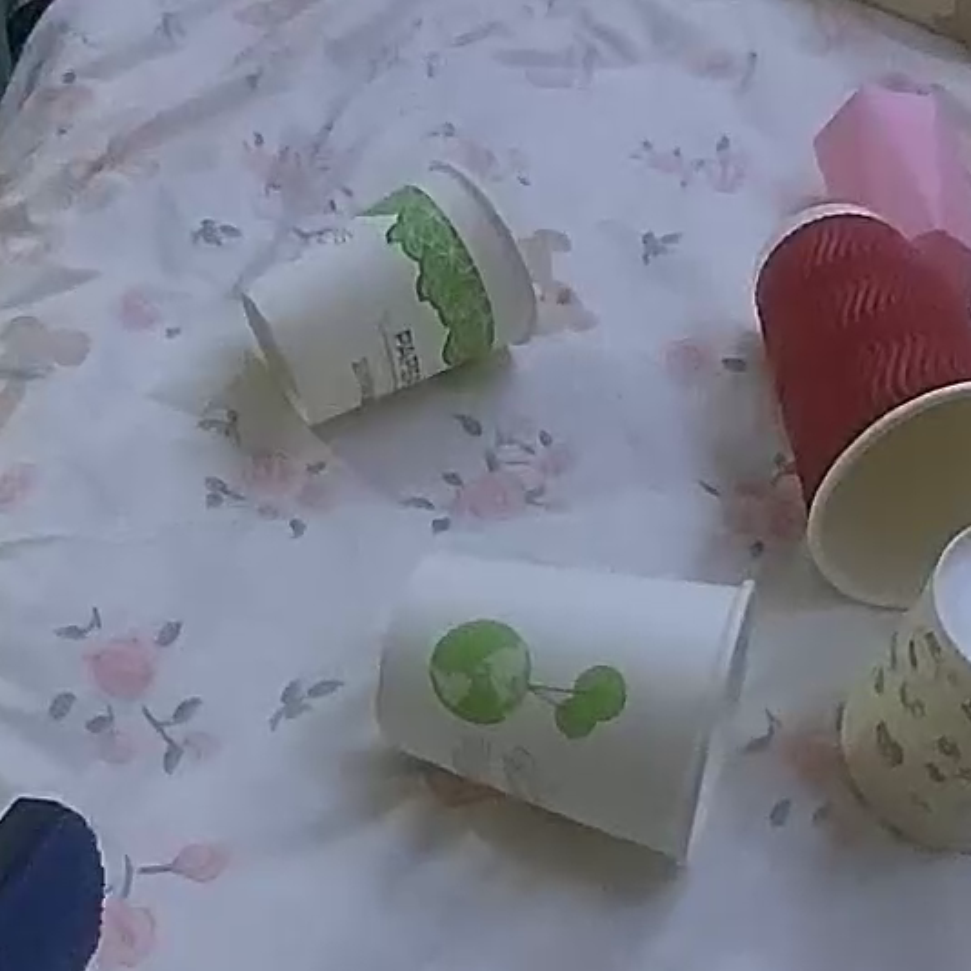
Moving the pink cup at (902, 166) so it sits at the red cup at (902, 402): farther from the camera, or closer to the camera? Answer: closer
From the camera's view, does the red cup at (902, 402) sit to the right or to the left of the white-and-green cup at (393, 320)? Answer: right
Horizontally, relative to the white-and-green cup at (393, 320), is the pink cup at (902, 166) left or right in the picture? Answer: right
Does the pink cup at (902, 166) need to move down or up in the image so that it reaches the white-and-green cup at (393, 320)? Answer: down
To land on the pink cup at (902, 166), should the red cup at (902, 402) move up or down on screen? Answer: up
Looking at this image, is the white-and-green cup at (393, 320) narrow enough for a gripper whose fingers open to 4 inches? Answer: yes
